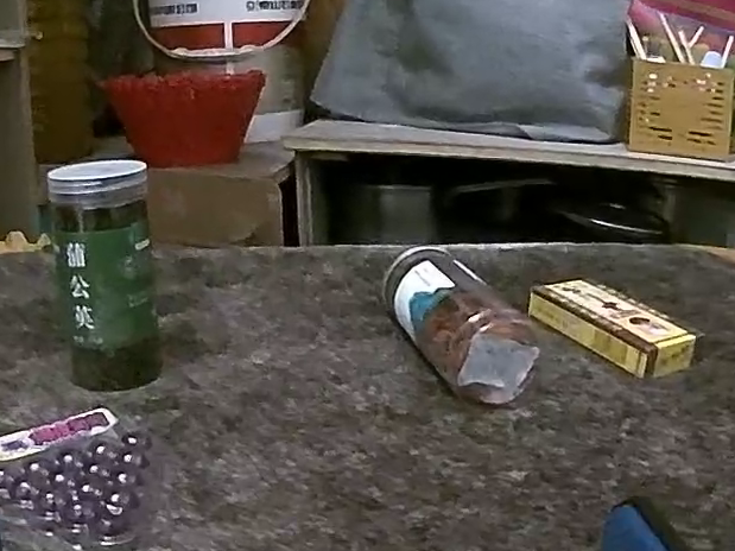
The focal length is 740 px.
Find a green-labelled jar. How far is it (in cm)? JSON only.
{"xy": [102, 276], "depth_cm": 40.3}
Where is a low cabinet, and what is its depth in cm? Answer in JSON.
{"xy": [547, 189], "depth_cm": 108.7}
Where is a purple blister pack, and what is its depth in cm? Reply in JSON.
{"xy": [75, 475], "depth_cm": 32.3}
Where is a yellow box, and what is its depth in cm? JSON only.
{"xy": [609, 325], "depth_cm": 44.3}
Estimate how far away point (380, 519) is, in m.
0.304
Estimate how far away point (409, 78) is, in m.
1.100
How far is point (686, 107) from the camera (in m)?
0.888
